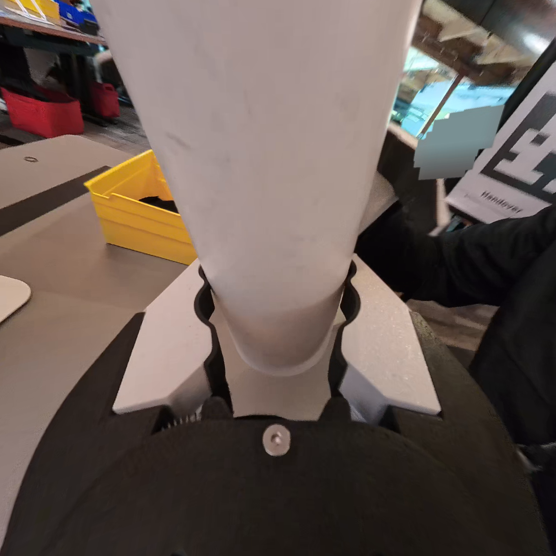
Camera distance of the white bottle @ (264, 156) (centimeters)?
5.4cm.
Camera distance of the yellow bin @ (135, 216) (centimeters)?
34.9cm.
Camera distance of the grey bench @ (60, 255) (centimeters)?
34.0cm.
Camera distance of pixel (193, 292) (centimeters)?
9.8cm.
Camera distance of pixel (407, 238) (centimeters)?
31.8cm.
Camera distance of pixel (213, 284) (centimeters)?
10.1cm.
